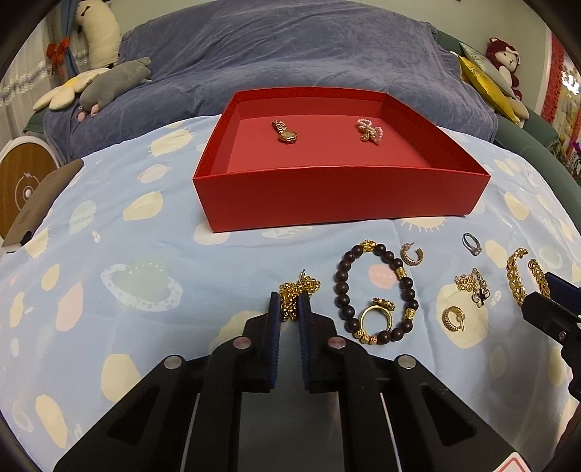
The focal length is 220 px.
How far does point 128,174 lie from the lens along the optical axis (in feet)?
0.721

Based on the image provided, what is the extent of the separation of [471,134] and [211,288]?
1182 millimetres

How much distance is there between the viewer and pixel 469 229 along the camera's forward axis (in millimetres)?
167

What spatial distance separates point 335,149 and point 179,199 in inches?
6.94

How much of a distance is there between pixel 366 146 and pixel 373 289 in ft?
0.628

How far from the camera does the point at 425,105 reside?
0.652 meters

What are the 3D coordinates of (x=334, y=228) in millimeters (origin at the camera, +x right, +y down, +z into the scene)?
(32, -11, 163)

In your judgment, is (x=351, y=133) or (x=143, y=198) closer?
(x=143, y=198)

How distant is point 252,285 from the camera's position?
135 mm

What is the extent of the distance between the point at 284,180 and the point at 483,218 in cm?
21.9

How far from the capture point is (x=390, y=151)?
24.2 cm

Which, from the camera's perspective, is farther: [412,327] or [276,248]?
[276,248]

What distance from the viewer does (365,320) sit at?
0.396 feet

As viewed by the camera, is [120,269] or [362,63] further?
[362,63]

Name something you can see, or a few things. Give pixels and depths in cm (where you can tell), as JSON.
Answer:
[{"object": "blue-covered sofa", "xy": [290, 53], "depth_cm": 77.6}, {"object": "silver ring", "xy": [471, 243]}, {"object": "dark bead bracelet", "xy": [378, 290]}, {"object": "gold ring", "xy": [378, 314]}, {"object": "bunched gold chain", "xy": [297, 293]}, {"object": "gold watch", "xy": [284, 131], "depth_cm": 26.3}]

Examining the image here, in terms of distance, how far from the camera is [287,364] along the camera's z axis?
0.105m

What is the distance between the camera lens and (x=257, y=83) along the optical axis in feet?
1.994

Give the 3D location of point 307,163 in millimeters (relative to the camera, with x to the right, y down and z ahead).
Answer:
(16, -82, 220)
